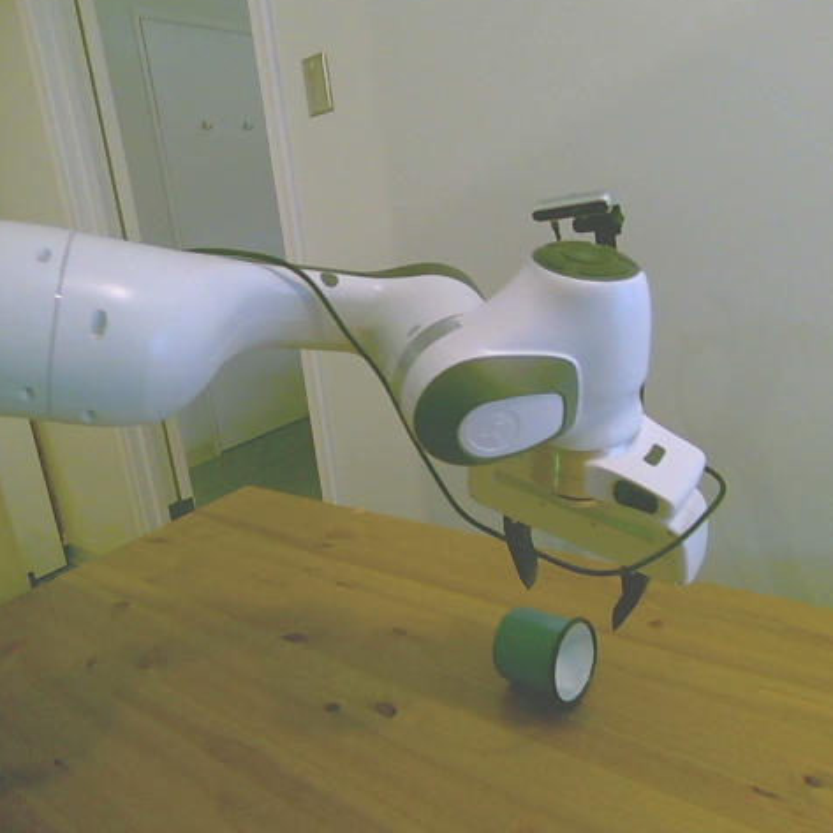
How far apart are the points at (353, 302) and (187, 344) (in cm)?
16.8
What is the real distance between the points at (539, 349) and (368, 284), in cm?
14.5
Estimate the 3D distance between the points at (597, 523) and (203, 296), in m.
0.353
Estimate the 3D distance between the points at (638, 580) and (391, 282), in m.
0.310
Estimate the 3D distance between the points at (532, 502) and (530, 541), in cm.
6.2
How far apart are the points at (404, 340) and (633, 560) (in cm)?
25.4
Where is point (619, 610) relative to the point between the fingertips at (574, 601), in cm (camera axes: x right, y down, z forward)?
2.1, -0.6, -5.1
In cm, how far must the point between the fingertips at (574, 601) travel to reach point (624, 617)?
5.7
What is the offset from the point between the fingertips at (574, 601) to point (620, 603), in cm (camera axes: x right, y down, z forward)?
2.1, -1.4, -5.7
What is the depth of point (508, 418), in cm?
44.2
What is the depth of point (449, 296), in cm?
49.7
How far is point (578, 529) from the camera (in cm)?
56.8
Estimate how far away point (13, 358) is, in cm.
35.2
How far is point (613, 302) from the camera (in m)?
0.430
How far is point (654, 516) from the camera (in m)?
0.498
